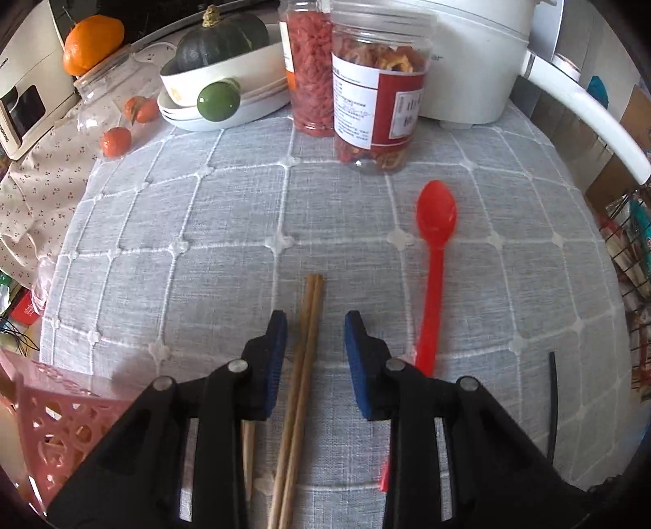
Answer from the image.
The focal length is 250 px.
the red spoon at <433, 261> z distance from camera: 13 cm.
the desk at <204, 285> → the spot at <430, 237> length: 14 cm.
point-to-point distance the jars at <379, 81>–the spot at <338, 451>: 19 cm.
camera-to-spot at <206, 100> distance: 13 cm.
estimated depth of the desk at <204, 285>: 14 cm.
